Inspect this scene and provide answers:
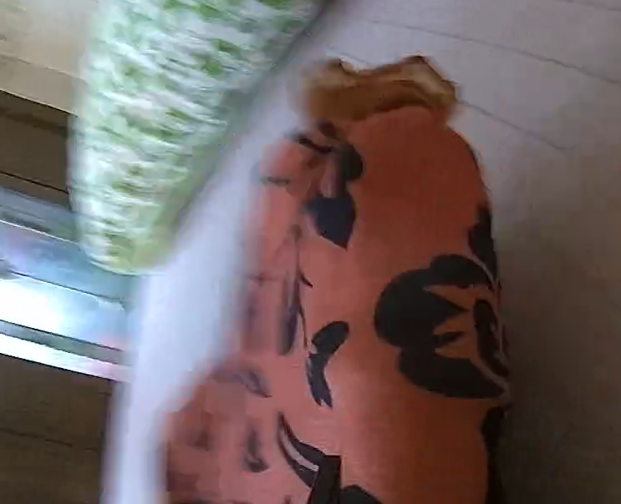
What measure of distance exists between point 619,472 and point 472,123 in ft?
0.573

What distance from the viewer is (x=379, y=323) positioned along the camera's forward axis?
0.104m

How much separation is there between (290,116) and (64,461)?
89.2 centimetres

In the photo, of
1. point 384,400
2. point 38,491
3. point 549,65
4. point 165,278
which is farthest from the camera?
point 38,491

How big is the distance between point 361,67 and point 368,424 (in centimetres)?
33.5

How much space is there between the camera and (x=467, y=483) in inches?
3.46

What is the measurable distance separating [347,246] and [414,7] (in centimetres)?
30.0

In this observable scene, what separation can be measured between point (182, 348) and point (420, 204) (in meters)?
0.441

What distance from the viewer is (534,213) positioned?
173 millimetres

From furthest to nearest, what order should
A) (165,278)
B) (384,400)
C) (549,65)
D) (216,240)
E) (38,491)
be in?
(38,491)
(165,278)
(216,240)
(549,65)
(384,400)

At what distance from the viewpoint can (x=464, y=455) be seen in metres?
0.090

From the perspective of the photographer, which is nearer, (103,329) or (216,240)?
(216,240)

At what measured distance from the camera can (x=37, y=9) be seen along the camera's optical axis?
966 mm

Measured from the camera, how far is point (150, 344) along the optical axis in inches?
25.31

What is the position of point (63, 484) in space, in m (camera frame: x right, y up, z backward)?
(-0.545, -0.458, -0.933)

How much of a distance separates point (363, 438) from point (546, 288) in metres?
0.091

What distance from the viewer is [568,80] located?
7.63 inches

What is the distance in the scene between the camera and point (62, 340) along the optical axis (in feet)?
3.394

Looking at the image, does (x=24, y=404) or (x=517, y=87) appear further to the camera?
(x=24, y=404)

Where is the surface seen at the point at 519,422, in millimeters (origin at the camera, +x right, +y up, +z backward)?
(62, -51, -141)

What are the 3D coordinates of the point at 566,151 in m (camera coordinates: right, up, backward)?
(0.092, 0.040, -0.174)

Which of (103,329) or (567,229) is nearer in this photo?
(567,229)

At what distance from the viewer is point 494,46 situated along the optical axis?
250mm
